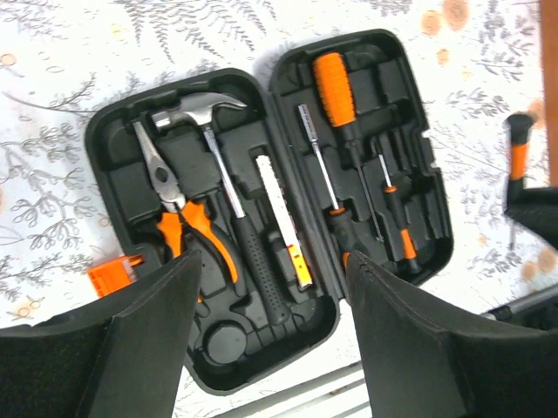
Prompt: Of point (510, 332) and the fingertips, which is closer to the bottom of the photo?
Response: Point (510, 332).

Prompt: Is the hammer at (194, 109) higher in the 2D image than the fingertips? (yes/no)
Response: Yes.

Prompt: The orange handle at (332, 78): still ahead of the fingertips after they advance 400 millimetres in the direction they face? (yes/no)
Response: No.

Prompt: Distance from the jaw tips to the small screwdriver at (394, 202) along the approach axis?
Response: 14.2 centimetres.

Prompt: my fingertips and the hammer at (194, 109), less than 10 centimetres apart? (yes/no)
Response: No.

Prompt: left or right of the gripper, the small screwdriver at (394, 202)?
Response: Right.

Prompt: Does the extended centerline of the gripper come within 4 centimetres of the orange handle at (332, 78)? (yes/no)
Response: No.

